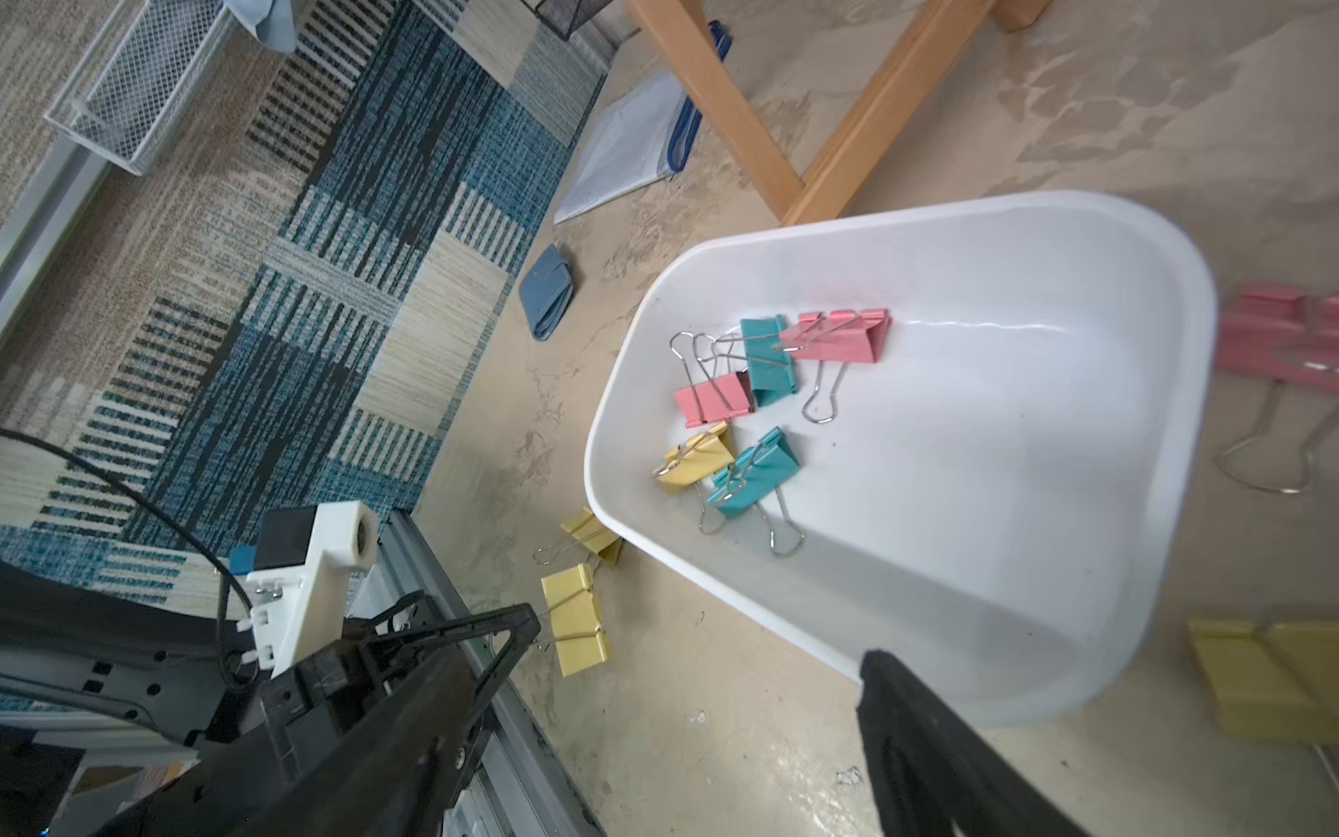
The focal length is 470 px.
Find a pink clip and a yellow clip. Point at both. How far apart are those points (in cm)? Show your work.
Pink clip: at (844, 335), depth ≈ 24.6 cm
Yellow clip: at (699, 457), depth ≈ 29.2 cm
Difference in the image plane ≈ 9.6 cm
Depth difference = 29.2 - 24.6 = 4.6 cm
Straight-line distance = sqrt(difference in the image plane^2 + depth difference^2) = sqrt(9.6^2 + 4.6^2) = 10.6 cm
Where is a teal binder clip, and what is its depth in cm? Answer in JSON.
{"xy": [764, 466], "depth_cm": 25.8}
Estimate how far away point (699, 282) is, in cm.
30.4
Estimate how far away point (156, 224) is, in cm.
49.5
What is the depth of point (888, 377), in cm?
23.8
